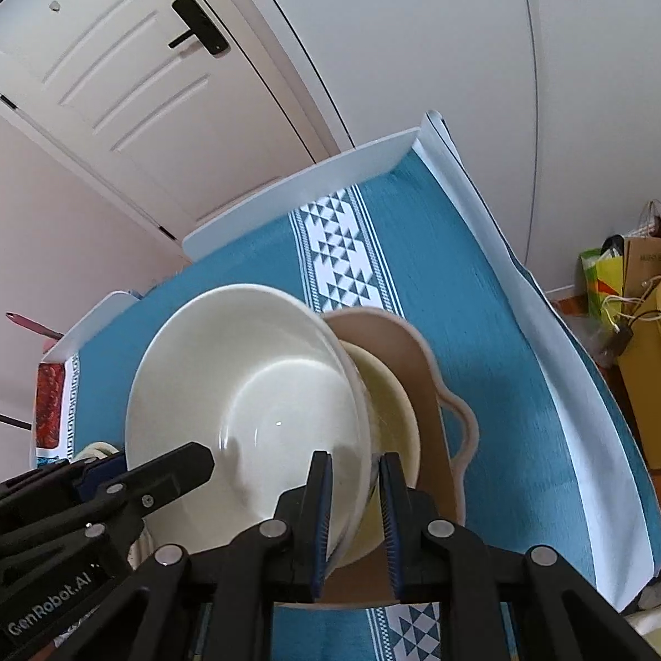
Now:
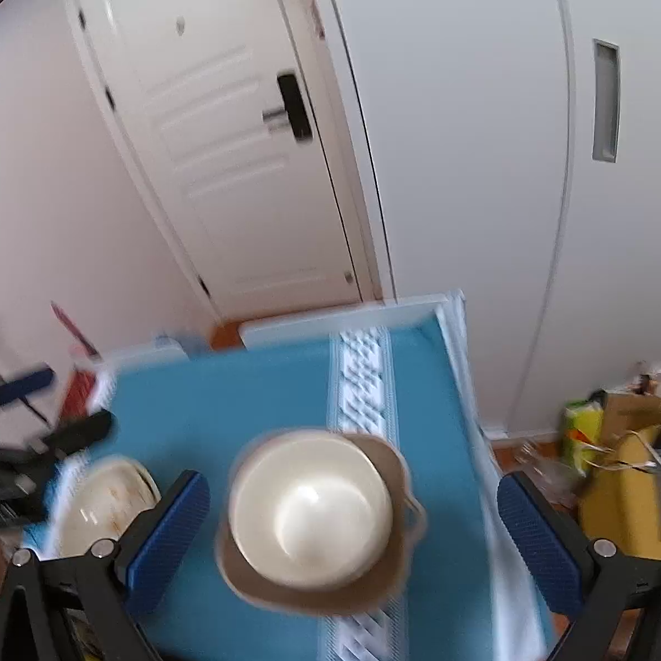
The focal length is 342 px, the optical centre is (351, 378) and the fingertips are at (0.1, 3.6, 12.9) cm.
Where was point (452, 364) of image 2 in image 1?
[452, 198]
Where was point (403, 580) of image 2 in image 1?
[461, 521]
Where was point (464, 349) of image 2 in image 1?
[463, 177]
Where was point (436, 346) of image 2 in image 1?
[424, 184]
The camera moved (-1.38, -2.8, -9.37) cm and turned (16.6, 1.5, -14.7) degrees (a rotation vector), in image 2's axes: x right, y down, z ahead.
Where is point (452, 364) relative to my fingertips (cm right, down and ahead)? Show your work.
Match in image 1: (452, 198)
Lens distortion: too large to triangulate
Depth by eye ≈ 33.7 cm
Right of the camera ≈ 10.4 cm
Down from the camera ≈ -1.5 cm
From the fingertips = (right, down, depth) − fingertips = (10.4, -1.5, 33.7) − (0.1, 3.6, 12.9) = (10.3, -5.1, 20.8) cm
Between the fingers? no
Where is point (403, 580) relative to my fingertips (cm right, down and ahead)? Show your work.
Match in image 1: (461, 521)
Lens distortion: too large to triangulate
Depth by eye ≈ 23.8 cm
Right of the camera ≈ 4.2 cm
Down from the camera ≈ 16.3 cm
From the fingertips = (right, down, depth) − fingertips = (4.2, 16.3, 23.8) − (0.1, 3.6, 12.9) = (4.1, 12.7, 10.9) cm
Between the fingers? no
